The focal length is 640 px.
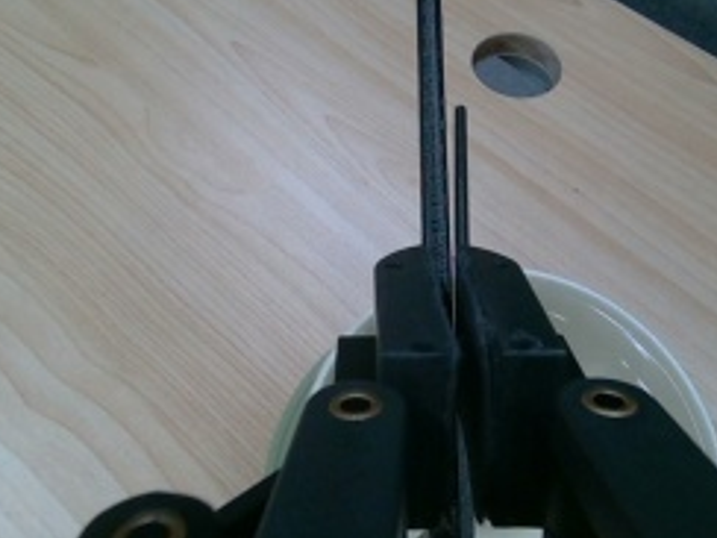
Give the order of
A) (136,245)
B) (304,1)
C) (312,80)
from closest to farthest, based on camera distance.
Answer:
(136,245)
(312,80)
(304,1)

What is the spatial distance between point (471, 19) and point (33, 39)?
0.25 metres

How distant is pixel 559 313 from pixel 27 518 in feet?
0.67

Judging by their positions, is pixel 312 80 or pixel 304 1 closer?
pixel 312 80

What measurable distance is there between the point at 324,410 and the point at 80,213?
0.27 m

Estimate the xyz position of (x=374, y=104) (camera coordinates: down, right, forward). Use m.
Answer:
(-0.087, 0.009, 0.334)

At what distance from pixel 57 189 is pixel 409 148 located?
0.17 meters

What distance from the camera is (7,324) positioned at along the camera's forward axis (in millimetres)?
276

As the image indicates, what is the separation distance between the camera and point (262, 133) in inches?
12.77

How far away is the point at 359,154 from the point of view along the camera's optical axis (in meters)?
0.32

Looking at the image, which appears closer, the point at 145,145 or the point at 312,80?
the point at 145,145

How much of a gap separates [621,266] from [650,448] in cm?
24.4

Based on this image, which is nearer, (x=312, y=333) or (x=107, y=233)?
(x=312, y=333)

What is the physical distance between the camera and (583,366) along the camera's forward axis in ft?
0.71

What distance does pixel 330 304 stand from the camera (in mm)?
280

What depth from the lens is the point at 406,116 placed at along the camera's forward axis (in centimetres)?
33.0

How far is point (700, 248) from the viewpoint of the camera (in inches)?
11.52

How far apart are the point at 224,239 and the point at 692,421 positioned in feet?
0.67

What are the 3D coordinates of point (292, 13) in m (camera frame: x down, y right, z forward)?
(-0.148, -0.038, 0.366)

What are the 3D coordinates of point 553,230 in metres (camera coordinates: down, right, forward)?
(-0.018, 0.092, 0.297)

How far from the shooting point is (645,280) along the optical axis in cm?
28.5

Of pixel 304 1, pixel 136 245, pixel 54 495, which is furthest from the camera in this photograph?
pixel 304 1

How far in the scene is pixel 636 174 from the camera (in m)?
0.31
